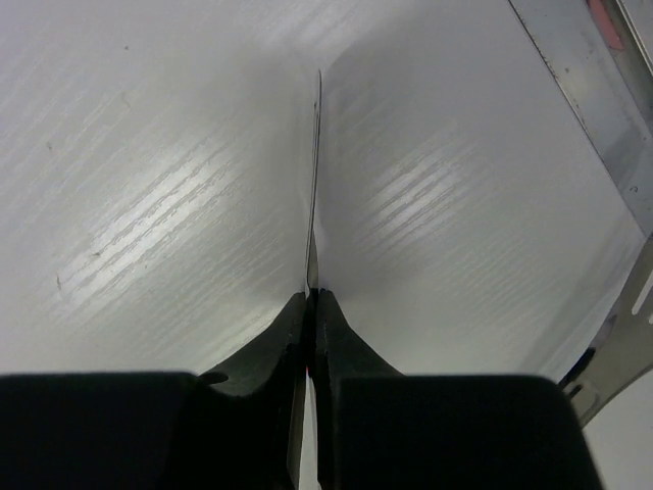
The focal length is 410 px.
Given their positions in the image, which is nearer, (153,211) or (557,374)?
(153,211)

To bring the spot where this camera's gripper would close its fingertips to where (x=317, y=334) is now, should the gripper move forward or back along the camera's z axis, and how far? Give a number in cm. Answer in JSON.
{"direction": "back", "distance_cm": 4.8}

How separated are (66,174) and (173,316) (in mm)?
61

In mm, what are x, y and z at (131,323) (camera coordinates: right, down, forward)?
(-75, 29, 153)

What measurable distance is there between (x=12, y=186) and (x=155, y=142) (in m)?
0.051

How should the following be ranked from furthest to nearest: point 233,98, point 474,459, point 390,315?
1. point 390,315
2. point 233,98
3. point 474,459

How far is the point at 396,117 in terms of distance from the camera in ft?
0.431

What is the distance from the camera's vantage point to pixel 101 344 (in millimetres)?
155

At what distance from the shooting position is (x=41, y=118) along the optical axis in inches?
4.93

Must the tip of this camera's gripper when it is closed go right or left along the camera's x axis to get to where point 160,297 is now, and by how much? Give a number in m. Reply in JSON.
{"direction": "left", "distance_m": 0.057}

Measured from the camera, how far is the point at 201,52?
0.397 feet

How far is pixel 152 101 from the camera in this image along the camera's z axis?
0.125 m

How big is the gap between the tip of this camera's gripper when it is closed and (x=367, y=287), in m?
0.021

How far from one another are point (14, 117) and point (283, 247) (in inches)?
3.69

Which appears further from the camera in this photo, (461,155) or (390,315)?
(390,315)

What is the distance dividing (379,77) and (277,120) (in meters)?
0.035

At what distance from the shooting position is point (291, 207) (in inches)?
5.52

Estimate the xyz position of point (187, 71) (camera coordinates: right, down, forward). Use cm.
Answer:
(-4.3, -5.4, 12.3)

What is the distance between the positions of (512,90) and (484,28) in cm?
2.2

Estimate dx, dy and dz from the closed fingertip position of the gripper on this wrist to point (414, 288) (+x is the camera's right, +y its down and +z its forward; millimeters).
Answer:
(38, -4, 5)

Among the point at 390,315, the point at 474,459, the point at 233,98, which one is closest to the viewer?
the point at 474,459

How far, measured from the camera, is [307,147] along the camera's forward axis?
133 mm

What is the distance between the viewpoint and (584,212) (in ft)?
0.484

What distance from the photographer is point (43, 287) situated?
14.5 cm

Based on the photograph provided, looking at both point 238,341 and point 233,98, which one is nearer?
point 233,98

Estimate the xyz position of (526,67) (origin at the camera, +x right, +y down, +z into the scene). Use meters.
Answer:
(0.064, -0.058, 0.128)

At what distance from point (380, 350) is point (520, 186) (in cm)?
8.2
